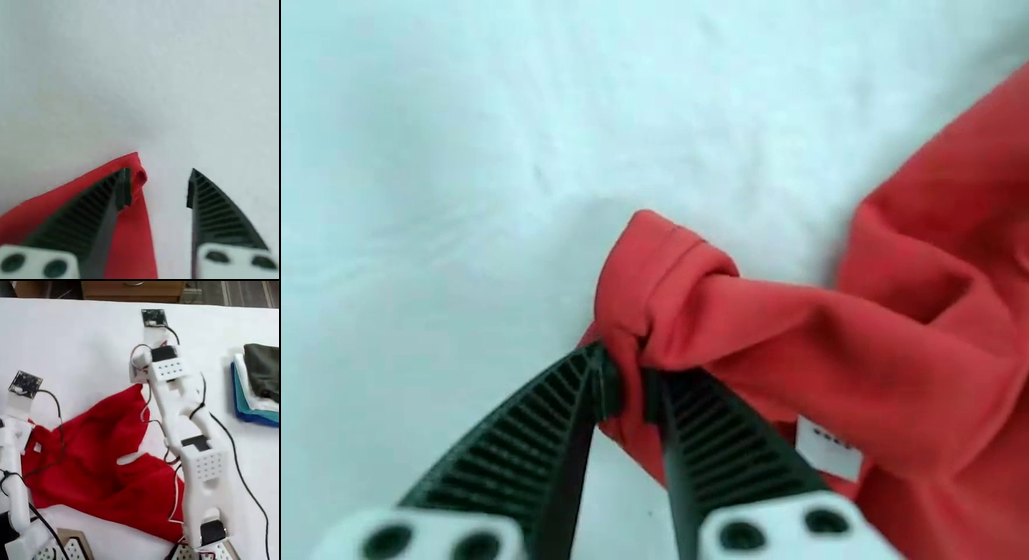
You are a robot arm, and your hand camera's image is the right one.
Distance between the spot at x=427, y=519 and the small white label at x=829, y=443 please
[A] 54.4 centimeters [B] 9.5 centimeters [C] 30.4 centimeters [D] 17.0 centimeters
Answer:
[B]
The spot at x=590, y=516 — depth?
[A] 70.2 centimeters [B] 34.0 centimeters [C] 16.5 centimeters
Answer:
[C]
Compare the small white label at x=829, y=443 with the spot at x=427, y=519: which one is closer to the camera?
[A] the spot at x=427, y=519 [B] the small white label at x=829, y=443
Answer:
[A]
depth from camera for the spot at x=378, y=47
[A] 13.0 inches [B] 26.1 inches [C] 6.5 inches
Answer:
[C]
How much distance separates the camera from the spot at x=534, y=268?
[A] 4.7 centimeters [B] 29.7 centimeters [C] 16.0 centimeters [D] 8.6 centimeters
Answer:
[C]
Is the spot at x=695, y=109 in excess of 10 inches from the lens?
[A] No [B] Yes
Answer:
[A]
